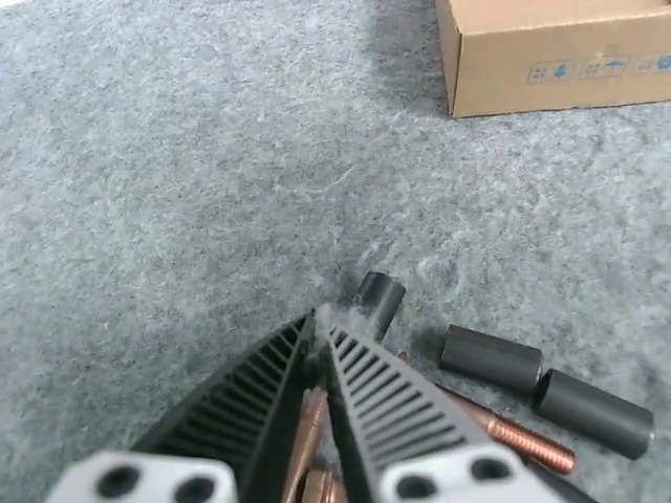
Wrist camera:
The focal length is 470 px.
- camera range to the copper bolt @ (308, 420): 17.4 cm
- larger camera distance the spot at pixel (99, 264) or the spot at pixel (560, 290): the spot at pixel (99, 264)
- the black sleeve @ (376, 300) range from camera: 18.5 cm
